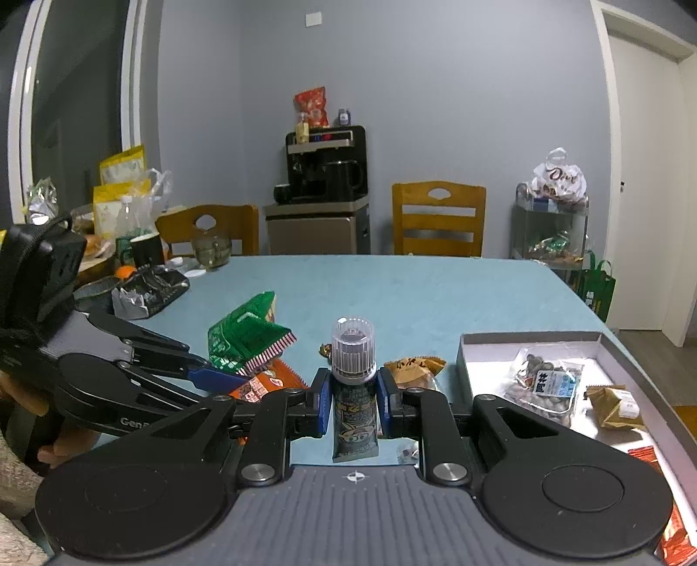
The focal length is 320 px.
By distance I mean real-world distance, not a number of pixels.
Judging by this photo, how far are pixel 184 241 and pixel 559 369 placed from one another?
1.05m

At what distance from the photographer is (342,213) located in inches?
50.98

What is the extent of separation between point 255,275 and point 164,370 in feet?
1.68

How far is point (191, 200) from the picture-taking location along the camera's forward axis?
1.28 meters

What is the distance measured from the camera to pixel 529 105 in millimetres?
1214

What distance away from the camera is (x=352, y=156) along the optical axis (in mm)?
1425

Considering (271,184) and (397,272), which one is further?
(271,184)

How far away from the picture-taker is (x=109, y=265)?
2.108 feet

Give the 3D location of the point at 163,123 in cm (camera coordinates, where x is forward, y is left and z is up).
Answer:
(103.7, 81.6, 73.5)

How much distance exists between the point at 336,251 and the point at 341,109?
2.477 feet

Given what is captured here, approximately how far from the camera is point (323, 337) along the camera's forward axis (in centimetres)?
43.3

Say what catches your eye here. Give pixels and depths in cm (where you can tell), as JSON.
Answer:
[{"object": "nut bag", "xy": [544, 383], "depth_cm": 26.7}, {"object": "dark chocolate tube", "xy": [354, 392], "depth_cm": 11.5}, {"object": "orange wrapper", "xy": [649, 456]}, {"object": "gold packet", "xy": [614, 405], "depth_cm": 20.8}, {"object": "grey box", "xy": [531, 337], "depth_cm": 33.3}]

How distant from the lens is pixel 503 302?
0.50 meters

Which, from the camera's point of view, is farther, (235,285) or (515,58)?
(515,58)

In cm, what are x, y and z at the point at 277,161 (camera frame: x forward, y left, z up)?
(157.9, 42.4, 72.9)

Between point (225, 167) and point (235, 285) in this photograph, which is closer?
point (235, 285)

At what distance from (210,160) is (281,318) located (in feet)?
4.17

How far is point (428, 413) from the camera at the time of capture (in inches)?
3.20
